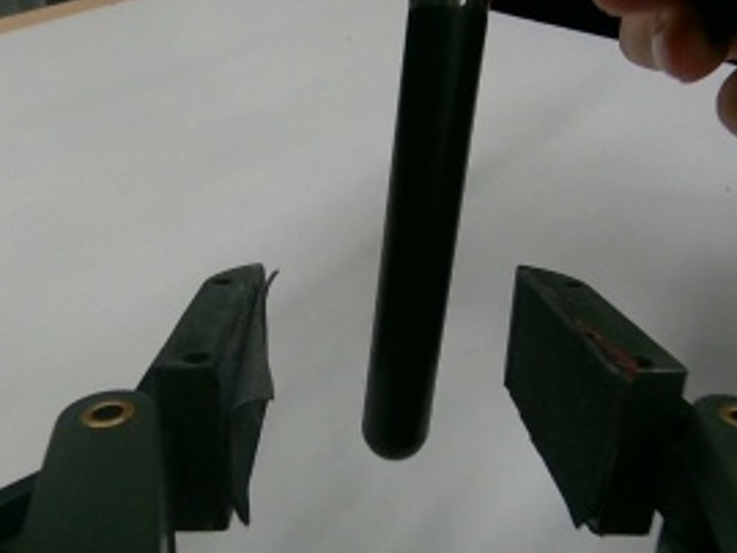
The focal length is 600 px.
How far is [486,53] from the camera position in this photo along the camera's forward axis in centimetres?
39.6

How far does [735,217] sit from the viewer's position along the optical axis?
26.5 cm

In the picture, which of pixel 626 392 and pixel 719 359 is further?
pixel 719 359

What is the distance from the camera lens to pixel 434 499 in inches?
5.93

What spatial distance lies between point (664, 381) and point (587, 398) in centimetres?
1.0

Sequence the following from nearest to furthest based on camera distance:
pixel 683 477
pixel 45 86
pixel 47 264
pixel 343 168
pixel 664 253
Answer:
pixel 683 477, pixel 47 264, pixel 664 253, pixel 343 168, pixel 45 86

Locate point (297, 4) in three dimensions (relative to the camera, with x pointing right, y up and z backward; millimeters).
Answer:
(-55, 208, -454)

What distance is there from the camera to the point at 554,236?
242mm

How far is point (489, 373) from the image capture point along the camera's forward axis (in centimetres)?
18.4

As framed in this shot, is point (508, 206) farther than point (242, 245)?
Yes

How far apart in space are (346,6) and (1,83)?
0.25 m

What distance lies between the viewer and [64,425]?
0.07 meters

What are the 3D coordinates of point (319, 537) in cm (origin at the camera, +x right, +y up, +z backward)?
(-1.2, -6.2, -14.0)

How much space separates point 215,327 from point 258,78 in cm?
29.1

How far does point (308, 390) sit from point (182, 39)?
0.30 m

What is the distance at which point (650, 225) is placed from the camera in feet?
0.83

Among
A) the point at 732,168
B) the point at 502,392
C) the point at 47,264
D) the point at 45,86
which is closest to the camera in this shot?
the point at 502,392

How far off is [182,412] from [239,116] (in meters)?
0.26

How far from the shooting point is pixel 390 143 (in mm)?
292

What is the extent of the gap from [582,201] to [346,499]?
0.17m

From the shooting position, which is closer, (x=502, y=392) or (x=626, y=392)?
(x=626, y=392)

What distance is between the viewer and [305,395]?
0.17m

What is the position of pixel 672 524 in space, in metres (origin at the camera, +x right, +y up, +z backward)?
(0.036, -0.029, -0.071)
